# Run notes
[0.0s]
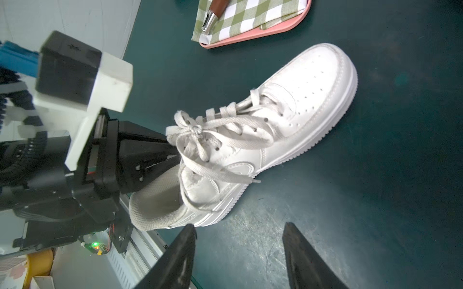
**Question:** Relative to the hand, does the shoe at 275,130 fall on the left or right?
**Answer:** right

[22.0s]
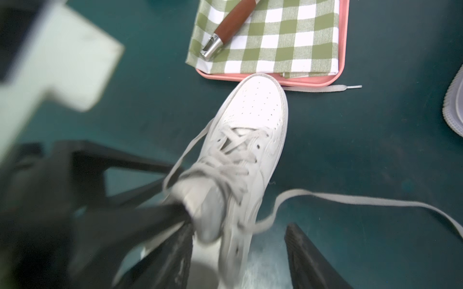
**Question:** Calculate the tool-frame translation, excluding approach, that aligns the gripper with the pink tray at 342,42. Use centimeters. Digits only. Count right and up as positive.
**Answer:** +14.7, +10.3

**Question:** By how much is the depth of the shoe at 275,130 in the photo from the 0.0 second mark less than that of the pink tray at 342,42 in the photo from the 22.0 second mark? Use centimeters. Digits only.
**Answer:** 5.7

